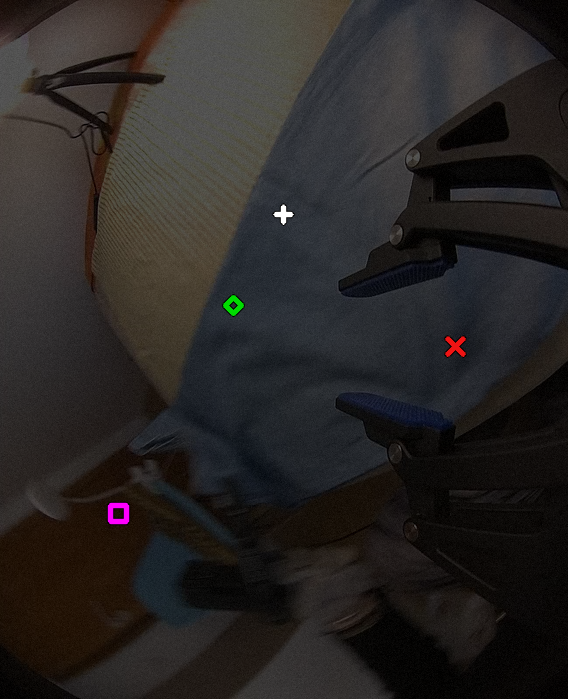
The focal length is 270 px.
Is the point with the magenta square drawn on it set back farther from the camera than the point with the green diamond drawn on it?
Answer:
Yes
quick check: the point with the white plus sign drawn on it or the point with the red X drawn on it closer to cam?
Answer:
The point with the red X drawn on it
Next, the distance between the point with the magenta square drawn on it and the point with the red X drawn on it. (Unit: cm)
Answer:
Roughly 167.8 centimetres
